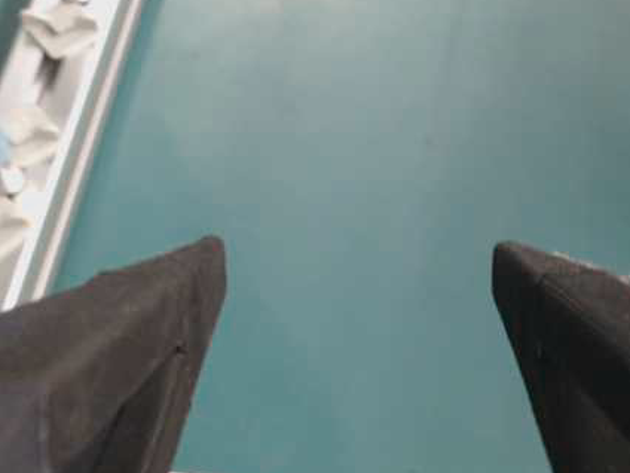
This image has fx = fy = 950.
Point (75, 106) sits 0.319 metres from the camera.
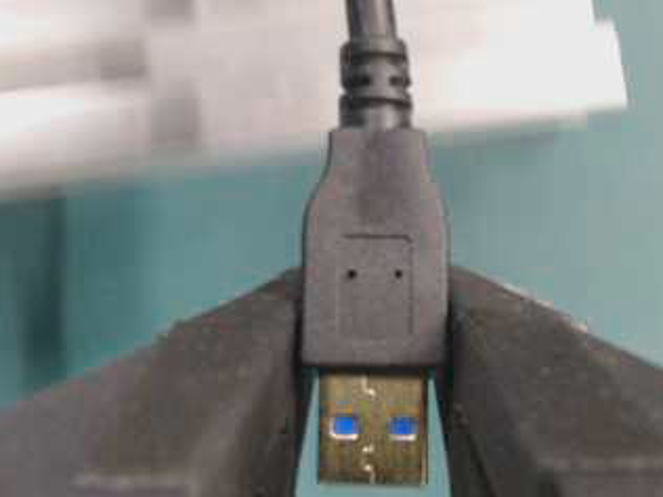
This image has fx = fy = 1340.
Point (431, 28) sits 0.192 metres from the camera.
